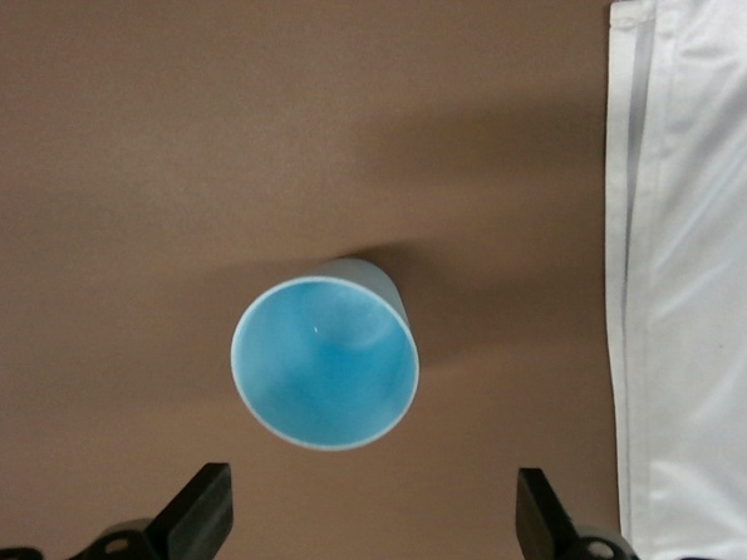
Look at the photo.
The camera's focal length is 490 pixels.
The lateral correction needed for the blue cup is to the left.
The blue cup lies ahead of the gripper tips, along the gripper axis, by 111 millimeters.
Aligning the fingers with the blue cup, as seen in the wrist camera, takes a vertical move of 24 millimeters up.
